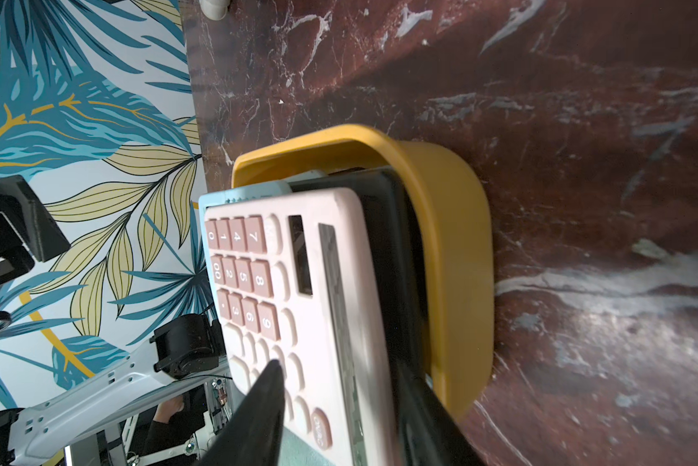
left or right from the fingertips to the shallow yellow-orange plastic tray at 455,227: Right
the shallow yellow-orange plastic tray at 455,227 forward distance from tips along the gripper's pointing direction: 0.031 m
Tool tip up/down in camera frame to the shallow yellow-orange plastic tray at 455,227: Up
